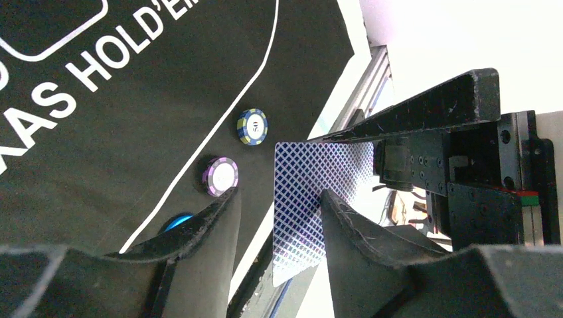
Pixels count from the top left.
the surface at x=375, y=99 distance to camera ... 25 inches
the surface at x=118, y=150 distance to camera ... 8 inches
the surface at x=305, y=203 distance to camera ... 6 inches
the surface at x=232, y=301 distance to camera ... 13 inches
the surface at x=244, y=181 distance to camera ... 13 inches
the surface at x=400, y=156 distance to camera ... 17 inches
